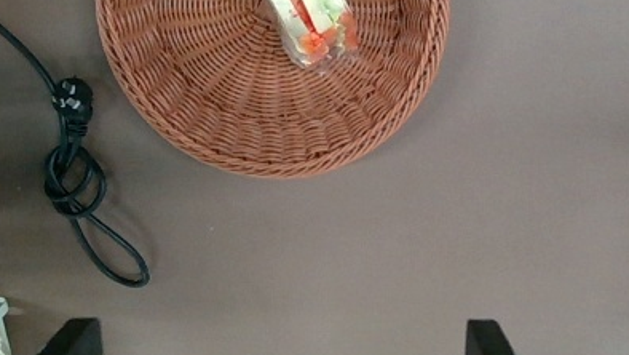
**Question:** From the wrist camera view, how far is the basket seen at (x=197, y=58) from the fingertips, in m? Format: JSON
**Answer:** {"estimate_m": 0.438}

